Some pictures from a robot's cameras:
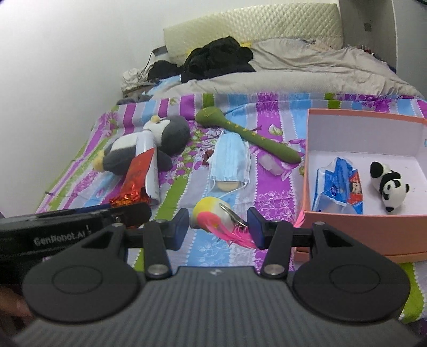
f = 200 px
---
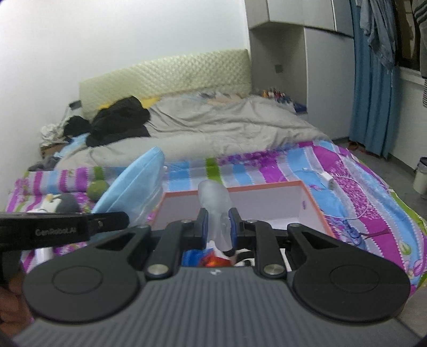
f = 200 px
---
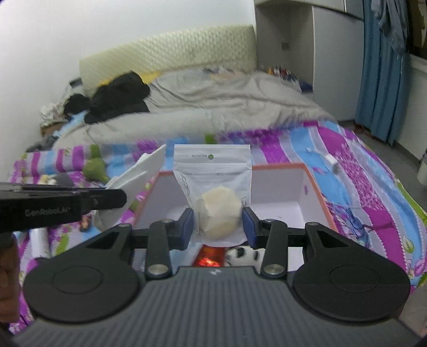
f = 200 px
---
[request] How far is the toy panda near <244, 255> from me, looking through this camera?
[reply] 304 mm
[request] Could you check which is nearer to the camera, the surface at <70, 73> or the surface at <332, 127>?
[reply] the surface at <332, 127>
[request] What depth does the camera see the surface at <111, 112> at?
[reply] 972 mm
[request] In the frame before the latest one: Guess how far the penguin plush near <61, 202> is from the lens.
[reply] 497 mm
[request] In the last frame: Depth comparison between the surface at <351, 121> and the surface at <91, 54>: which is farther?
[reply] the surface at <351, 121>
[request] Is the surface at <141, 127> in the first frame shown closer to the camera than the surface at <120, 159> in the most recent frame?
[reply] no
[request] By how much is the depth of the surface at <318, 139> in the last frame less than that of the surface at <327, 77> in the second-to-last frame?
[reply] 974 mm
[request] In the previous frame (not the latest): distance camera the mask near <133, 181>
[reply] 198 mm
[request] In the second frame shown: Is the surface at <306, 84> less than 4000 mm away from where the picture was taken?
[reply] yes
